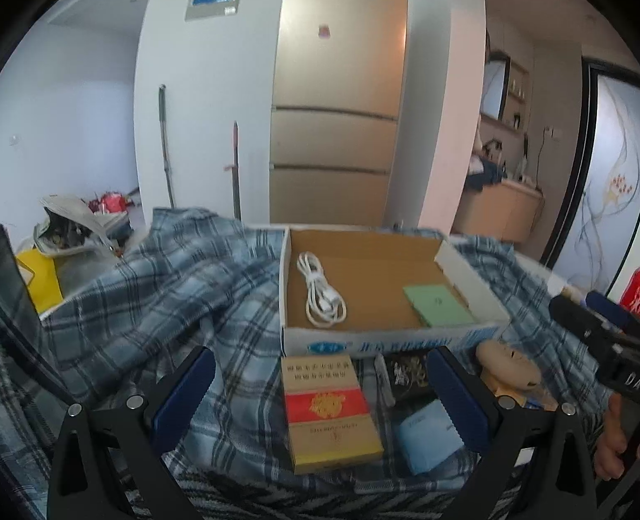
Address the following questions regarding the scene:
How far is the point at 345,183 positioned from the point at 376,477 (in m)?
1.058

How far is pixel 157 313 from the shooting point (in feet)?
0.681

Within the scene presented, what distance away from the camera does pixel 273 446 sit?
0.137 m

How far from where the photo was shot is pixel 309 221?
113.8cm

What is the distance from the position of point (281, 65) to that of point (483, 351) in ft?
3.470

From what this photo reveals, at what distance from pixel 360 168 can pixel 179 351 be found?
1012 mm

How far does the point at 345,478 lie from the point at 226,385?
0.388ft

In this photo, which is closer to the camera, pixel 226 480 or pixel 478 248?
pixel 226 480

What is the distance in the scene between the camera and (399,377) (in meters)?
0.178

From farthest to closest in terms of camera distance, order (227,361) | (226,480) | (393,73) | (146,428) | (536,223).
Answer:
(536,223)
(393,73)
(227,361)
(226,480)
(146,428)

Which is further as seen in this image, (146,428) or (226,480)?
(226,480)

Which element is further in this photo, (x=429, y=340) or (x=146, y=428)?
(x=429, y=340)

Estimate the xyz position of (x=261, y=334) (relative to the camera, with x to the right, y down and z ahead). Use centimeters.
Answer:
(-5.7, 7.1, 23.5)

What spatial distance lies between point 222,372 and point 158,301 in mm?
105

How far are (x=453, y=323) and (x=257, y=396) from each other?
0.216 metres

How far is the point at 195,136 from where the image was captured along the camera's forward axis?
1.274 metres

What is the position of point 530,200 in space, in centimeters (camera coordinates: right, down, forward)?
(143.6, -43.7, 126.6)

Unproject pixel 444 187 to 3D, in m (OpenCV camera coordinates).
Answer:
(0.664, -0.394, 1.205)

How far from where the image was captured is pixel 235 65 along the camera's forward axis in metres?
1.088

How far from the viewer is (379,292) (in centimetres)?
30.3

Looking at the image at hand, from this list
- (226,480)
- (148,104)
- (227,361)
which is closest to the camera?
(226,480)

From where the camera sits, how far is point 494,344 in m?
0.190

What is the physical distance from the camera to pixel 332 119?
91.0cm
